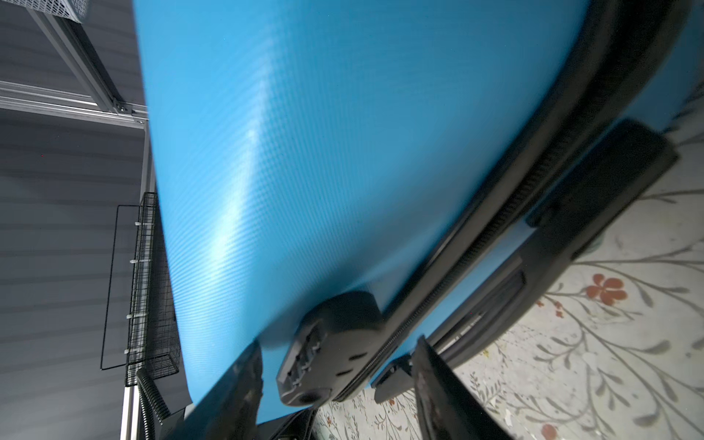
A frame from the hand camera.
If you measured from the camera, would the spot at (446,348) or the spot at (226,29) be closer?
the spot at (226,29)
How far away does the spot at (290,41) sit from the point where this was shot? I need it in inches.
around 1.6 inches
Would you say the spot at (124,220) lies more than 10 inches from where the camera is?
yes
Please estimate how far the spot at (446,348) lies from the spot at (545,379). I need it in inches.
around 2.5 inches
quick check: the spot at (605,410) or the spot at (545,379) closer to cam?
the spot at (605,410)
